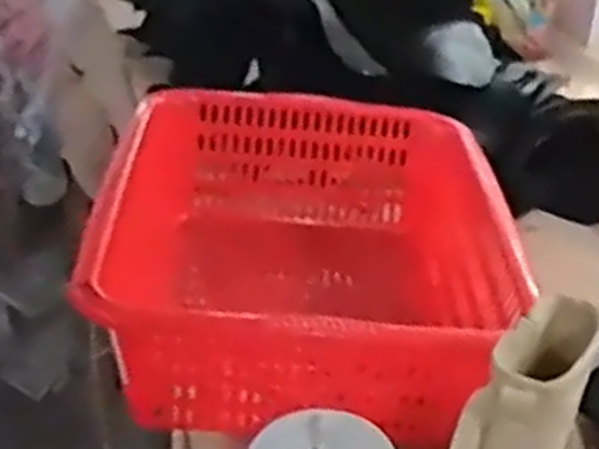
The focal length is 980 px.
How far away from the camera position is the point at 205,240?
3.435 ft

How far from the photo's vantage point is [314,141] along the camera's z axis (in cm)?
102.7

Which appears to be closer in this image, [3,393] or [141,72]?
[141,72]

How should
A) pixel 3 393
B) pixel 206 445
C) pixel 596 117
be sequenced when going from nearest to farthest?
pixel 206 445 < pixel 596 117 < pixel 3 393

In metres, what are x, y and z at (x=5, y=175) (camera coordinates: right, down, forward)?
(-0.688, -0.116, 2.368)

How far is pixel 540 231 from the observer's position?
107.3 centimetres

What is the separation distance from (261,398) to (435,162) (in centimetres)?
37.9

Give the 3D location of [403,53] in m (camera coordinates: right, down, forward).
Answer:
(0.120, -0.198, 1.125)

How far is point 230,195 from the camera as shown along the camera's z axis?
1036 millimetres

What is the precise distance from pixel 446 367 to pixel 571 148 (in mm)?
540

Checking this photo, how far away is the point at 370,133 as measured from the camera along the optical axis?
1.02 m

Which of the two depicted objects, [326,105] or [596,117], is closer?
[326,105]

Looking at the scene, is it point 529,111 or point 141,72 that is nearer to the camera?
point 529,111

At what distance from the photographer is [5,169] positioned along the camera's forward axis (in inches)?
91.12

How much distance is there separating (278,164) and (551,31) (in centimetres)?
75.2

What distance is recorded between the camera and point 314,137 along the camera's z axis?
102.6 cm

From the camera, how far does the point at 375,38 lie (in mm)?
1118

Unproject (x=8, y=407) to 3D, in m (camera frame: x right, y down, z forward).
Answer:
(-0.570, 0.360, 1.992)

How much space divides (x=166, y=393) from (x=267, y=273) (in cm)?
34.4

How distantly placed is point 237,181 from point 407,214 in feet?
0.60

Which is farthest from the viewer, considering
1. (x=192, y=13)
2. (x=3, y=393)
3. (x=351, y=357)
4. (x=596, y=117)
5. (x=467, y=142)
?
(x=3, y=393)

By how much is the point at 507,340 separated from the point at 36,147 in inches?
56.53

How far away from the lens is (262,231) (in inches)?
41.14
